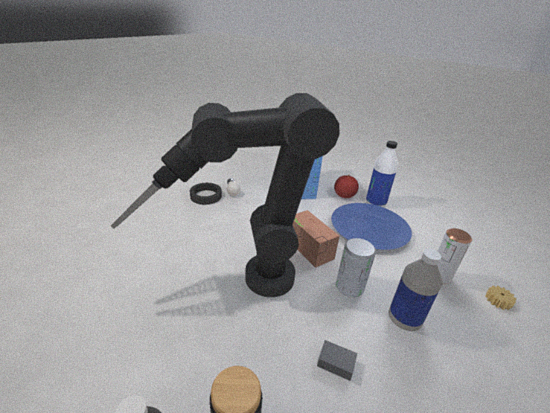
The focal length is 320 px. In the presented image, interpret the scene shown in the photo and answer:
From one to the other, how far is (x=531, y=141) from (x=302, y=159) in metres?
1.740

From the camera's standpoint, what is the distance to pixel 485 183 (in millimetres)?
1249

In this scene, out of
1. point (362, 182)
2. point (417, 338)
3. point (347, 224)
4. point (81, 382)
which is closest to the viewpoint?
point (81, 382)

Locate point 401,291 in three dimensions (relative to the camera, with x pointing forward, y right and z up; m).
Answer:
(0.637, 0.249, -0.166)

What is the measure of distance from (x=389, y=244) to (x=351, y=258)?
0.256 meters

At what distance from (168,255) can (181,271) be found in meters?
0.068

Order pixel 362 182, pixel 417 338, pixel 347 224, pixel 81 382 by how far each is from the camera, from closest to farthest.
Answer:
pixel 81 382
pixel 417 338
pixel 347 224
pixel 362 182

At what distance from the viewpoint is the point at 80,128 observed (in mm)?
1481

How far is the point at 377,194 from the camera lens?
101.6 centimetres

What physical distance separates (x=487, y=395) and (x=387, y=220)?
50.4cm

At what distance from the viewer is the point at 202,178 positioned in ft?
3.746

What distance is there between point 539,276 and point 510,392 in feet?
1.283

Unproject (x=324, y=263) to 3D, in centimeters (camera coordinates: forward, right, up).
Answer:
(80.7, 12.3, -14.2)

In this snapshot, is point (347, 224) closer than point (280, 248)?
No

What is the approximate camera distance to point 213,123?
56.3cm

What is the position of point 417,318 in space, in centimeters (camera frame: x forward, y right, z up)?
(63.9, 28.1, -22.1)

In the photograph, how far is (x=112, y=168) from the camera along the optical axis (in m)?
1.166

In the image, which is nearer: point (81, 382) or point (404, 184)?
point (81, 382)

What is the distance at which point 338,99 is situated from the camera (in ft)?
7.239

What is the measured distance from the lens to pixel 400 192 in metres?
1.148

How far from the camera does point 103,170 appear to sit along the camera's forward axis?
1.148 meters

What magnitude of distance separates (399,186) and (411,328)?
64.5 cm
